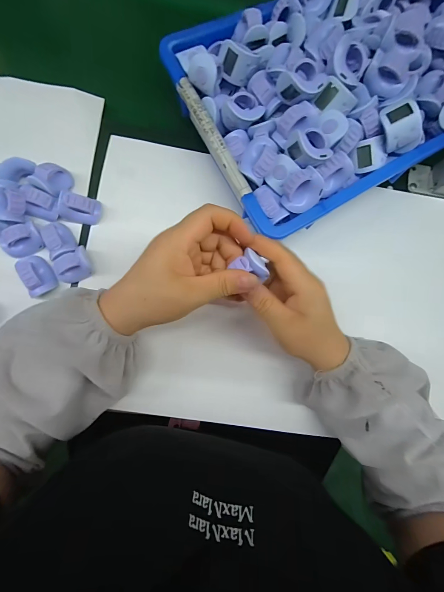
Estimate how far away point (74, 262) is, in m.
0.283
